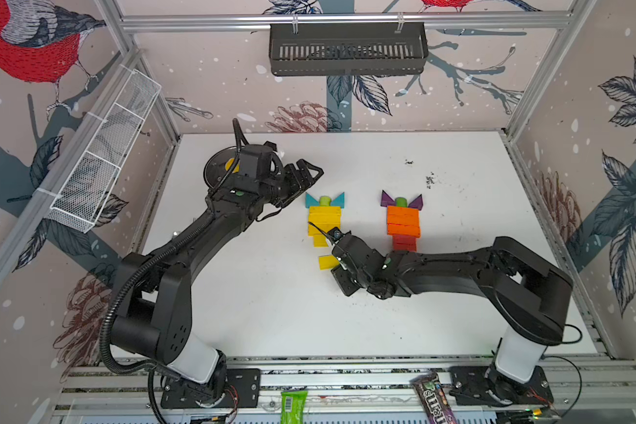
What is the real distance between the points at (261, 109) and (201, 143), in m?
0.24
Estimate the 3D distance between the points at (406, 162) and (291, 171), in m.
0.50
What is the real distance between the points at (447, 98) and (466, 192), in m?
0.32
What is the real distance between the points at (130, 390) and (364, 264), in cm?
57.4
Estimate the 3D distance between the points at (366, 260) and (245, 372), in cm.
36.6
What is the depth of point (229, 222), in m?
0.59
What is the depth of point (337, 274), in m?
0.81
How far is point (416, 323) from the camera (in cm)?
84.2
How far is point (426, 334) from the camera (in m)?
0.82
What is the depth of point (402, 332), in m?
0.83
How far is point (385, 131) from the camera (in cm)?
126.8
